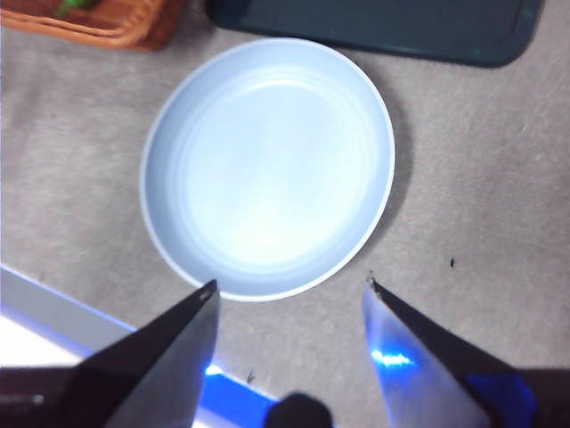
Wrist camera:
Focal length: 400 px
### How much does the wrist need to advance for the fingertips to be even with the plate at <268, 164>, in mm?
208 mm

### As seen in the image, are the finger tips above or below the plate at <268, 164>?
below

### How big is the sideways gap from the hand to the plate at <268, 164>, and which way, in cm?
1.9 cm left

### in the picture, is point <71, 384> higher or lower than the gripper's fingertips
lower

